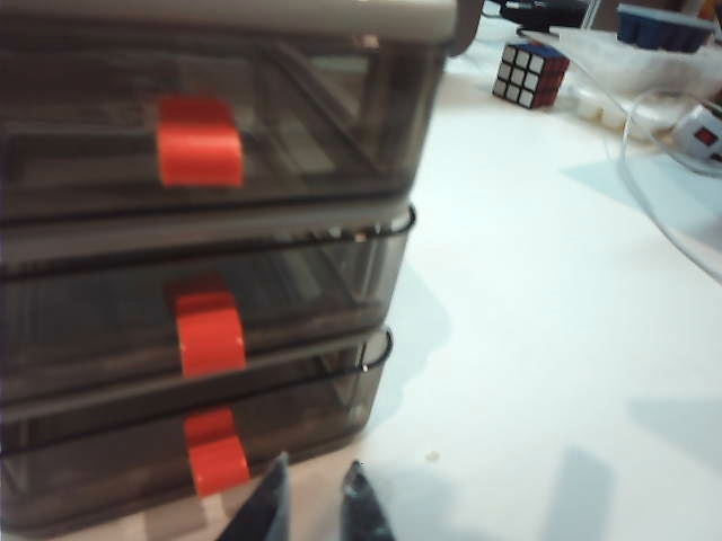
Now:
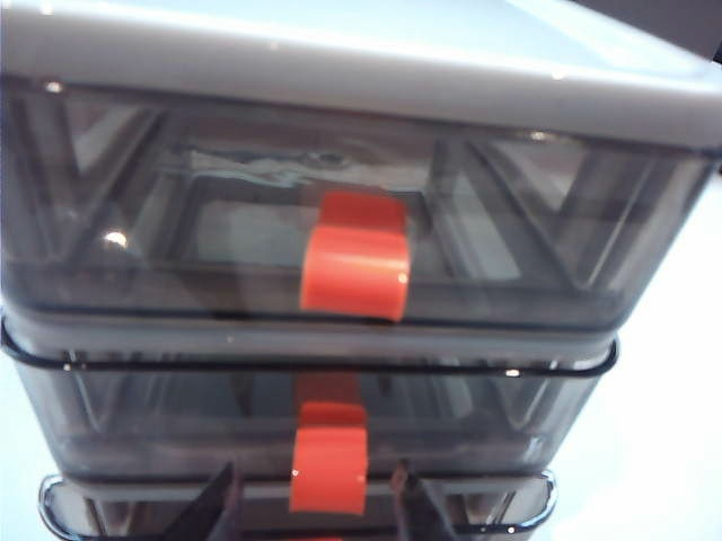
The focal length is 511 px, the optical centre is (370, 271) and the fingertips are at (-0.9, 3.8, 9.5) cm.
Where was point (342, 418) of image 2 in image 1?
[213, 304]
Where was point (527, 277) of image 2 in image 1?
[341, 168]
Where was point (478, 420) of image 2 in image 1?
[326, 300]
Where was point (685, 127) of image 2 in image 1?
[421, 28]
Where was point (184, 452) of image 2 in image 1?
[71, 367]
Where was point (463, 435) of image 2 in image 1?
[315, 313]
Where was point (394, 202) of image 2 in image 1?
[223, 103]
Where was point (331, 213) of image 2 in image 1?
[170, 112]
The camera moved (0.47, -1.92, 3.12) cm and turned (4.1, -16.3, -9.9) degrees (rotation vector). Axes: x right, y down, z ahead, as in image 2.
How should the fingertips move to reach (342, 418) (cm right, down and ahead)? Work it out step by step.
In image 1: (213, 304)
Lens distortion: small
With the camera's turn undone = (213, 304) rotated by (-4.1, 16.3, 9.9) degrees = (356, 324)
Parallax in y = 324 − 418 = -94 px
Pixels from centre = 324 − 271 = 53 px
Depth = (focal length × move down − pixels from centre × move ahead) ÷ parallax = (511 × (-1.92) − 53 × 3.12) ÷ (-94) = (-981.12 − 165.36) ÷ (-94) = -1146.48 ÷ (-94) = 12.2 cm
Right of the camera = (x − centre x) × depth ÷ focal length = (342 − 370) × 12.2 ÷ 511 = -0.7 cm
Down from the camera = (y − centre y) × depth ÷ focal length = (418 − 271) × 12.2 ÷ 511 = 3.5 cm
Offset = (right, down, depth) − fingertips = (-0.7, 3.5, 12.2) − (-0.9, 3.8, 9.5) = (0.2, -0.3, 2.7) cm
Is that point where the fingertips would close? no
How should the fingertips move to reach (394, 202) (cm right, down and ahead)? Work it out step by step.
In image 1: (223, 103)
Lens distortion: small
With the camera's turn undone = (223, 103) rotated by (-4.1, 16.3, 9.9) degrees = (399, 138)
Parallax in y = 138 − 202 = -64 px
Pixels from centre = 138 − 271 = -133 px
Depth = (focal length × move down − pixels from centre × move ahead) ÷ parallax = (511 × (-1.92) − (-133) × 3.12) ÷ (-64) = (-981.12 − (-414.96)) ÷ (-64) = -566.16 ÷ (-64) = 8.8 cm
Right of the camera = (x − centre x) × depth ÷ focal length = (394 − 370) × 8.8 ÷ 511 = 0.4 cm
Down from the camera = (y − centre y) × depth ÷ focal length = (202 − 271) × 8.8 ÷ 511 = -1.2 cm
Offset = (right, down, depth) − fingertips = (0.4, -1.2, 8.8) − (-0.9, 3.8, 9.5) = (1.3, -5.0, -0.7) cm
Is that point where the fingertips would close? no
